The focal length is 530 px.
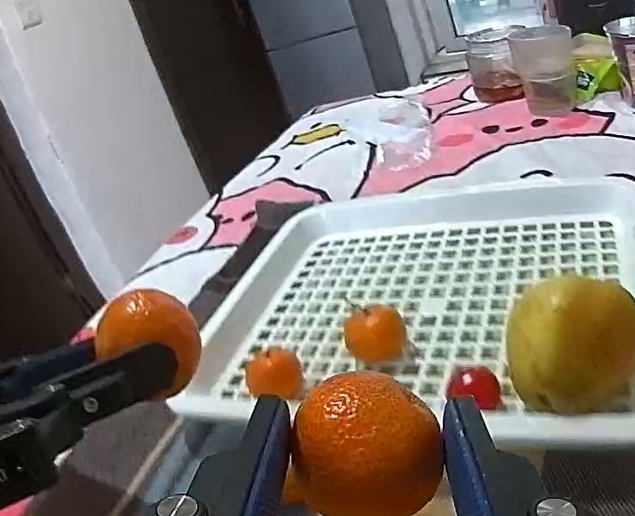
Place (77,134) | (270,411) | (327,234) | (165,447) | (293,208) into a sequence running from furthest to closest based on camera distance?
(77,134) > (293,208) > (327,234) > (165,447) > (270,411)

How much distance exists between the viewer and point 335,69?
95.97 inches

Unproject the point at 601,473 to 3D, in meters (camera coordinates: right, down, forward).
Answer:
(0.138, 0.106, 0.217)

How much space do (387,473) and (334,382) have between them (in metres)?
0.03

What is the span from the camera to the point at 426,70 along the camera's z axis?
2.90 meters

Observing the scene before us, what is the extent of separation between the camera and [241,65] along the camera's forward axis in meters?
2.44

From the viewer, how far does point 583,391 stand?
8.30 inches

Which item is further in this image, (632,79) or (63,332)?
(63,332)

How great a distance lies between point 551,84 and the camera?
601 millimetres

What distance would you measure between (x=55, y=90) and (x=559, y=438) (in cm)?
181.1

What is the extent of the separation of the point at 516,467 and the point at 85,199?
183.5cm

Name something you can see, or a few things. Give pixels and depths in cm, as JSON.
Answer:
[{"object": "yellow-green apple", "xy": [576, 345], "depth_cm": 21.2}]

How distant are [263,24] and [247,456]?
2.63 m

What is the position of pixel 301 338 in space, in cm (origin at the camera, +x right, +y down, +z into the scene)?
(-1.2, 5.9, 38.7)

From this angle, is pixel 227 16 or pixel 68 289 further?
pixel 227 16

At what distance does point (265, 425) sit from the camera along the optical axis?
0.10 m

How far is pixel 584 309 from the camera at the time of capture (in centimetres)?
21.6

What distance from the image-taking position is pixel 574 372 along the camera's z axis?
0.691ft
